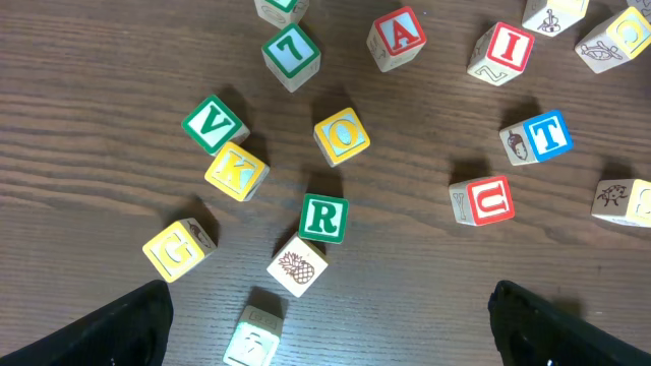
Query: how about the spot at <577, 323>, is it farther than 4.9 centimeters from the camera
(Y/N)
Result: Y
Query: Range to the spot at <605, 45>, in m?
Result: ~0.245 meters
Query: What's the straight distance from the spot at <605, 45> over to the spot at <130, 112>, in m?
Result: ~0.358 meters
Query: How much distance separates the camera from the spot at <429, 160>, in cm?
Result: ~25.7 centimeters
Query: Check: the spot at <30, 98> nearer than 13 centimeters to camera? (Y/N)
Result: N
